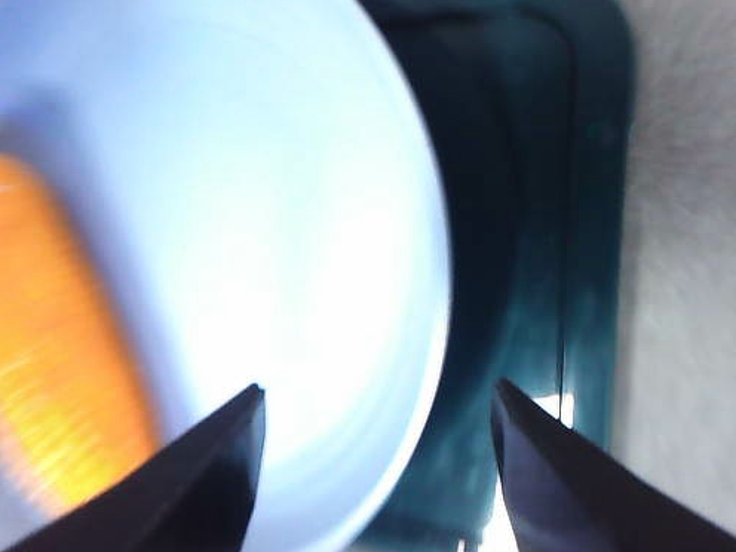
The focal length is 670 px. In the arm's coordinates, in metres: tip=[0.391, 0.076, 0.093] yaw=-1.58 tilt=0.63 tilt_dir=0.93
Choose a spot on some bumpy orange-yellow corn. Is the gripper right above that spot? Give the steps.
Bumpy orange-yellow corn: pixel (17, 319)
Where the gripper would land: (494, 356)
Error right in the picture ≈ -0.134 m
Error up in the picture ≈ 0.005 m
Picture right, in the arm's axes = (cos(yaw), sin(yaw)) = (cos(-1.58), sin(-1.58)) = (-0.009, -1.000)
Picture up, in the arm's axes = (-sin(yaw), cos(yaw)) = (1.000, -0.009)
Move = error right × picture right + error up × picture up = -0.134 × (-0.009, -1.000) + 0.005 × (1.000, -0.009) = (0.006, 0.134) m
New position = tip + move = (0.391, 0.076) + (0.006, 0.134) = (0.397, 0.210) m
Length of the move = √(0.006² + 0.134²) = 0.134 m
Lined up (within 0.02 m)? 0.134 ≥ 0.02, so no
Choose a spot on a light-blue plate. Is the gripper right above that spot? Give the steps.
Light-blue plate: pixel (261, 184)
Where the gripper would land: (494, 356)
Error right in the picture ≈ -0.068 m
Error up in the picture ≈ 0.046 m
Picture right, in the arm's axes = (cos(yaw), sin(yaw)) = (cos(-1.58), sin(-1.58)) = (-0.009, -1.000)
Picture up, in the arm's axes = (-sin(yaw), cos(yaw)) = (1.000, -0.009)
Move = error right × picture right + error up × picture up = -0.068 × (-0.009, -1.000) + 0.046 × (1.000, -0.009) = (0.047, 0.068) m
New position = tip + move = (0.391, 0.076) + (0.047, 0.068) = (0.438, 0.144) m
Length of the move = √(0.047² + 0.068²) = 0.083 m
Lined up (within 0.02 m)? 0.083 ≥ 0.02, so no
